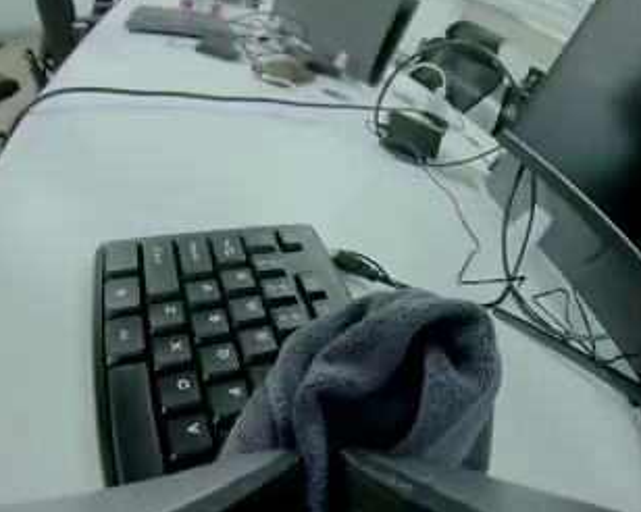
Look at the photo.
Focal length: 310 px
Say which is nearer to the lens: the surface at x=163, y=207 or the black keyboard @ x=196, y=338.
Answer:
black keyboard @ x=196, y=338
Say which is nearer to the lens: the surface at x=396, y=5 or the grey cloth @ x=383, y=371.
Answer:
grey cloth @ x=383, y=371
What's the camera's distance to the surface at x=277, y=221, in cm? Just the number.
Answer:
25.1
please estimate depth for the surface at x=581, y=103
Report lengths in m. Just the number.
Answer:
0.234
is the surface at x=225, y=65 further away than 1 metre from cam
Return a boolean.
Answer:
False
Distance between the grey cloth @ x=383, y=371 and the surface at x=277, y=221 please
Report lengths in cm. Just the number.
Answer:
17.8
